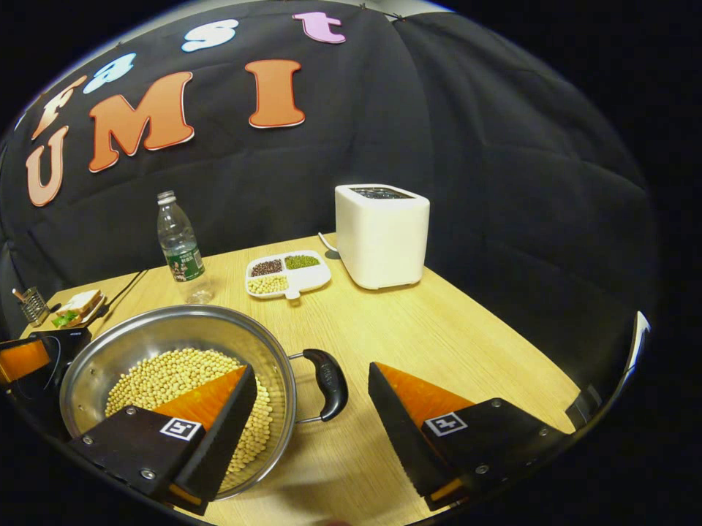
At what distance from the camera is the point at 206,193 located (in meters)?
0.553

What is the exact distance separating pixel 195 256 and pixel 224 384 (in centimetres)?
30.8

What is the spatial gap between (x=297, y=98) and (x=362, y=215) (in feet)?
1.859

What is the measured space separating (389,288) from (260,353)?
0.859ft

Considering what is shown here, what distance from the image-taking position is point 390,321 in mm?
329

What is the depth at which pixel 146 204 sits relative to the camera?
0.468m

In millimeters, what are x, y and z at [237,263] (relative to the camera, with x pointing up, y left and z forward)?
(0, 271, 515)

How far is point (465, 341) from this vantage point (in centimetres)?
28.0

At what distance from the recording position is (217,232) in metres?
0.615

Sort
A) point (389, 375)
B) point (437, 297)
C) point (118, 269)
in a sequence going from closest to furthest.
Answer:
point (389, 375), point (437, 297), point (118, 269)

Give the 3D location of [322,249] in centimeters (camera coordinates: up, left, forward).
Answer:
(3.8, 7.0, 57.2)

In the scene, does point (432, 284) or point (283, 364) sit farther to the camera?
point (432, 284)

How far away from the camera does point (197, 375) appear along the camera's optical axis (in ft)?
0.651

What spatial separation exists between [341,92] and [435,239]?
68.8 centimetres

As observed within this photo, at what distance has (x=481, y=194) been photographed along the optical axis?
0.655 meters

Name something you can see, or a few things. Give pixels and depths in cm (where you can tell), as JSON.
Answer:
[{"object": "wide steel pot", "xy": [160, 336], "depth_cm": 21.6}, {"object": "black induction cooktop", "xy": [65, 340]}]

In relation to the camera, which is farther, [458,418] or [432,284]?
[432,284]

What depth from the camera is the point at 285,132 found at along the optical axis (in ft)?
1.915
